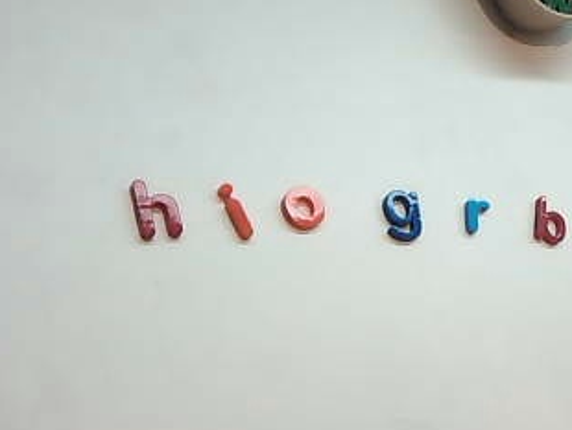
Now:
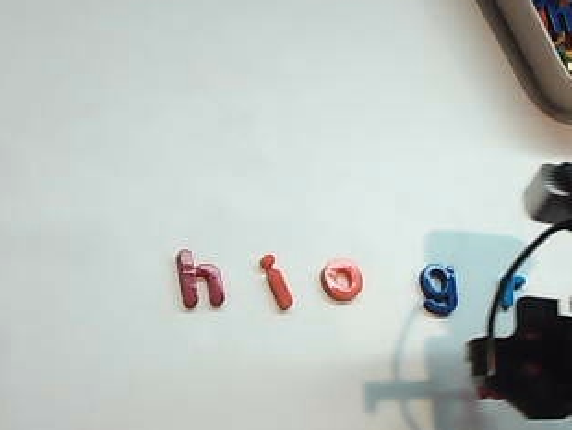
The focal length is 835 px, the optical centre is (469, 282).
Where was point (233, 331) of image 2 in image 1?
[192, 263]
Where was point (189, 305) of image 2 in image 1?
[145, 237]
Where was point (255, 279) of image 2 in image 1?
[213, 209]
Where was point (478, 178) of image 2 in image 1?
[438, 101]
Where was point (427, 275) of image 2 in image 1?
[390, 202]
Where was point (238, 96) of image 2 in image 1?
[185, 20]
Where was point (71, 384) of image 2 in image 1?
[27, 321]
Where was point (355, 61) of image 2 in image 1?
out of view
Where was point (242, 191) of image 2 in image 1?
[194, 119]
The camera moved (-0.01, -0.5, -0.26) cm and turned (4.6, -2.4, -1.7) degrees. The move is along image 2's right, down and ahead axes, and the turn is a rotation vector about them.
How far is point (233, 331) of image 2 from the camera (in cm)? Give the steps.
Same point in image 1: (192, 263)
Lens distortion: small
Corrected for the turn = (192, 263) rotated by (-4.6, 2.4, 1.7) degrees = (230, 322)
Parallax in y = 322 - 331 = -9 px, too small to triangulate
Depth by eye ≈ 45.2 cm
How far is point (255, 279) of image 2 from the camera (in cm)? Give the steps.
Same point in image 1: (213, 209)
Lens distortion: small
Corrected for the turn = (213, 209) rotated by (-4.6, 2.4, 1.7) degrees = (253, 270)
Parallax in y = 270 - 279 = -9 px, too small to triangulate
Depth by eye ≈ 46.9 cm
